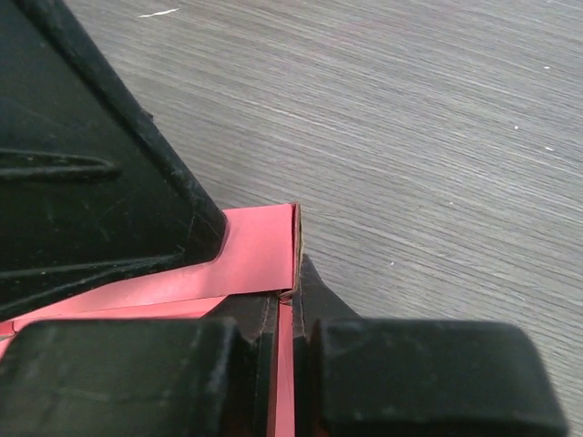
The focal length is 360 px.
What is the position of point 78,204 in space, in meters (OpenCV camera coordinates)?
(-0.038, -0.002, 0.064)

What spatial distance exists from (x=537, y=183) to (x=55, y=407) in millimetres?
232

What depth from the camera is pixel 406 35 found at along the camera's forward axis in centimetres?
23.3

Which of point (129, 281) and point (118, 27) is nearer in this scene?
point (129, 281)

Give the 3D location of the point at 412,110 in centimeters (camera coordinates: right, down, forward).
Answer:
(7.1, -6.4, 21.1)

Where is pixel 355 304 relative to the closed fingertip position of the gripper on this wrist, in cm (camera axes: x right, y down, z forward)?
(3.2, 2.3, 1.8)

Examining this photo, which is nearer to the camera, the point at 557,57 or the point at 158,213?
the point at 158,213

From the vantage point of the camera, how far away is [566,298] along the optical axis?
174mm

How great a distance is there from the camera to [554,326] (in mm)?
168

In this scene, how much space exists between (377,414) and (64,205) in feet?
0.197

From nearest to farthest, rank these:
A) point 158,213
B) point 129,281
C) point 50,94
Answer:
point 50,94
point 158,213
point 129,281

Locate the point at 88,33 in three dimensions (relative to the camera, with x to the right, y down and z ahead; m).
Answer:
(-0.128, -0.116, 0.221)

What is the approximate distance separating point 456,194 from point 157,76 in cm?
18.4

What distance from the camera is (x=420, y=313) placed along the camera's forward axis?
0.167m

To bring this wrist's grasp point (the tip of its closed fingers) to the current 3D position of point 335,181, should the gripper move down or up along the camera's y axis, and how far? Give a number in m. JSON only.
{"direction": "up", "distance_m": 0.037}

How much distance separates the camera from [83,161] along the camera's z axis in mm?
61

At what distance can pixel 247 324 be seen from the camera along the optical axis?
0.249 feet

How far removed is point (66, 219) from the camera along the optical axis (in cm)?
6.3

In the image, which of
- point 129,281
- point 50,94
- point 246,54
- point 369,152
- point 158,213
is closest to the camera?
point 50,94

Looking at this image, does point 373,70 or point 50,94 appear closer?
point 50,94

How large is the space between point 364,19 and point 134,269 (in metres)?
0.230

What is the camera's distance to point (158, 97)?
0.205 m

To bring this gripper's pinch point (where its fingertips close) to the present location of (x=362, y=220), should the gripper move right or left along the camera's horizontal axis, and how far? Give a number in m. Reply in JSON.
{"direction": "right", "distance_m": 0.038}

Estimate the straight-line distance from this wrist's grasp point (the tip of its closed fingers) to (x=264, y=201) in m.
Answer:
0.045

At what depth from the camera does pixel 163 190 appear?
2.97 inches

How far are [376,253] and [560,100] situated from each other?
160mm
